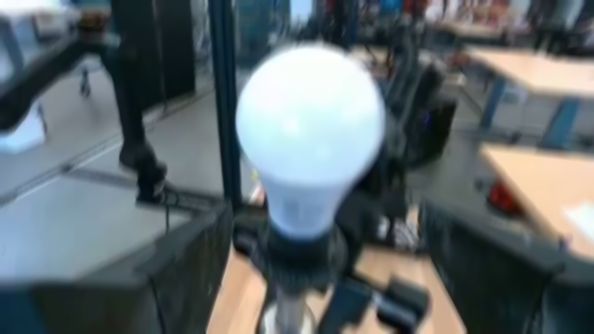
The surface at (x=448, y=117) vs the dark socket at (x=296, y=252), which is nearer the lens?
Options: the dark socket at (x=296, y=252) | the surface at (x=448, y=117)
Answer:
the dark socket at (x=296, y=252)
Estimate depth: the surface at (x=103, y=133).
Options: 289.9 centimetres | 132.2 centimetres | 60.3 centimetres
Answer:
289.9 centimetres
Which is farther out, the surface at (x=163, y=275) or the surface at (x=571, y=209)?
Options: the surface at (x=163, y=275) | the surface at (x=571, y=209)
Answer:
the surface at (x=571, y=209)
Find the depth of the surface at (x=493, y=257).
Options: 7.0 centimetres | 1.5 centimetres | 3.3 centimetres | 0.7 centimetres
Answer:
7.0 centimetres
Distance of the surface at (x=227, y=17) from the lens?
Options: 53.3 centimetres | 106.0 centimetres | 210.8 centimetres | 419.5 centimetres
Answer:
53.3 centimetres
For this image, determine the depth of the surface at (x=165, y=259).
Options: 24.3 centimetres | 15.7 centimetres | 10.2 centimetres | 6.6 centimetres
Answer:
6.6 centimetres
